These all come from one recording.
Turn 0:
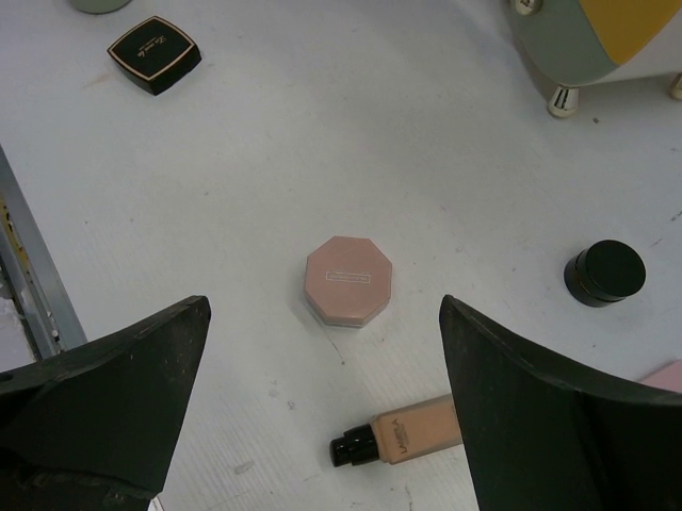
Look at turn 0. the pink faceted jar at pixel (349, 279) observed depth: 305 mm
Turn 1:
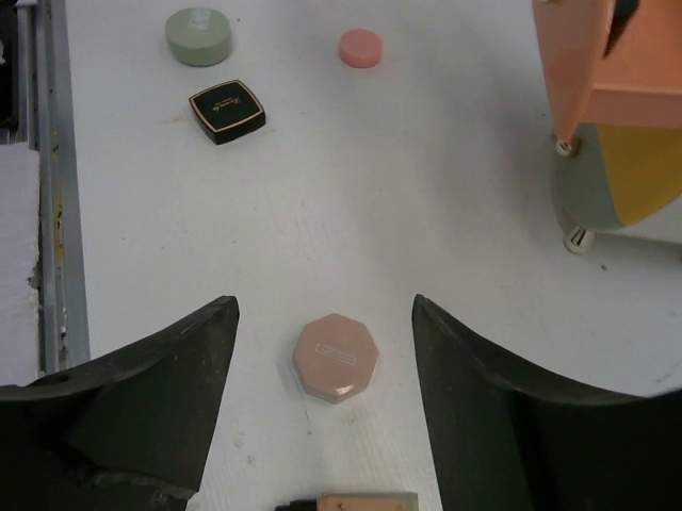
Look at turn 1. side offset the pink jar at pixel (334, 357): right by 1 mm
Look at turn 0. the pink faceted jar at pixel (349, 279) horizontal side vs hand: right
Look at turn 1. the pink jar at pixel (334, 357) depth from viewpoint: 326 mm
